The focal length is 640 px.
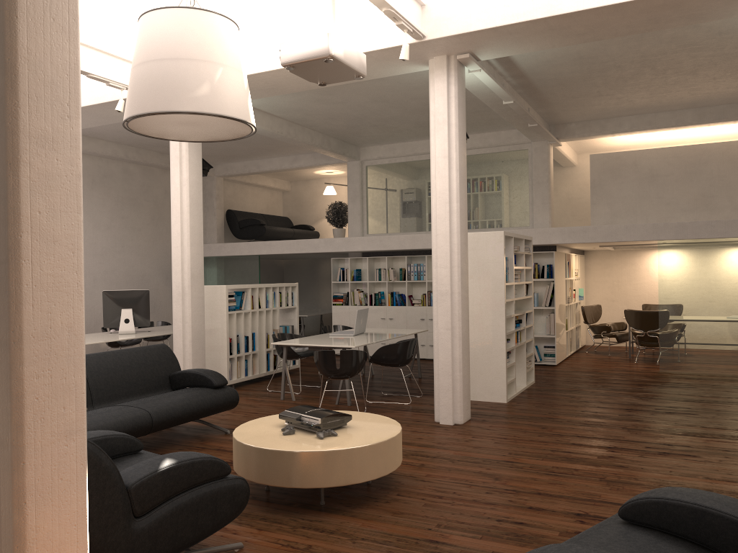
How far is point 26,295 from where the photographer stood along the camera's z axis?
9.82 ft

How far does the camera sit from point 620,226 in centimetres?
1280

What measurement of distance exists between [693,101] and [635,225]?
104 inches

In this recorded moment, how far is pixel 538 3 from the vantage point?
24.2 ft

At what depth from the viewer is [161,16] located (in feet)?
20.8

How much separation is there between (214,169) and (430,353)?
8.46 meters

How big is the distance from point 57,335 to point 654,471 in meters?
5.79

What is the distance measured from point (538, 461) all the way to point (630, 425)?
7.26 feet

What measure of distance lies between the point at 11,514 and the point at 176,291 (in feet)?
26.4

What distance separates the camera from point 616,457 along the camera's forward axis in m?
6.99

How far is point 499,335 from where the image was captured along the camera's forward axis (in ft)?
33.0

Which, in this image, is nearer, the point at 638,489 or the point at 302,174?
the point at 638,489

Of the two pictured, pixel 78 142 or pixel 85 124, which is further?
pixel 85 124

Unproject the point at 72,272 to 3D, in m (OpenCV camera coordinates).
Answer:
(-1.49, -0.02, 3.22)

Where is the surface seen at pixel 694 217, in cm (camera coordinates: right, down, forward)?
(688, -126, 1351)

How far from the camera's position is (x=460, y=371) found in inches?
340

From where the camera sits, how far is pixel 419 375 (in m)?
12.6

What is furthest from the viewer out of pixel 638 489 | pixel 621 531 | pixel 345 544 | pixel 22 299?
pixel 638 489

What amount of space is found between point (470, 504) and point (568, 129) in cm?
1056

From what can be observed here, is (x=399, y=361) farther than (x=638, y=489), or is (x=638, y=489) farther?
(x=399, y=361)

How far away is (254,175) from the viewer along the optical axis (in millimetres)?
20288

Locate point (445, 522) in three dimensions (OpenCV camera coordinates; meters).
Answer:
(0.62, 2.02, 5.25)

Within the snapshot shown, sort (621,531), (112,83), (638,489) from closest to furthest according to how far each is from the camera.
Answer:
(621,531), (638,489), (112,83)
